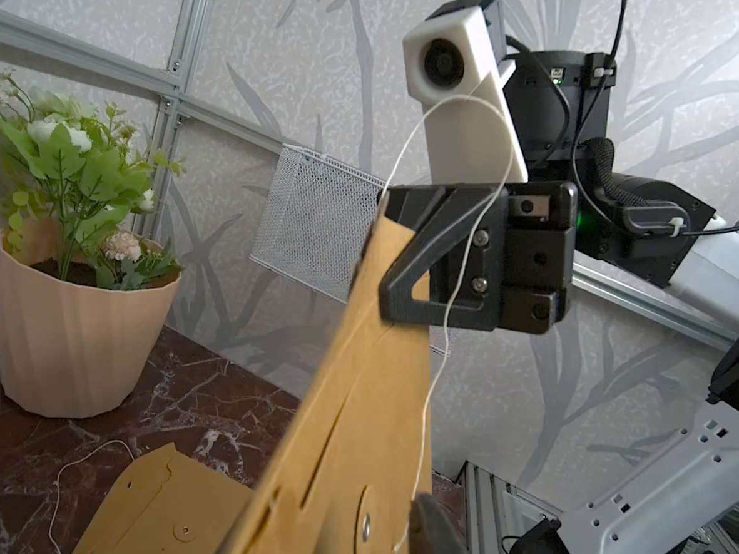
**Question:** Would a move to the left bring the gripper in line with the potted plant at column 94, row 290?
**Answer:** Yes

**Question:** How far forward is the potted plant, measured from the fingertips along where the gripper points? (Unit: cm) Digits only.
**Answer:** 32.8

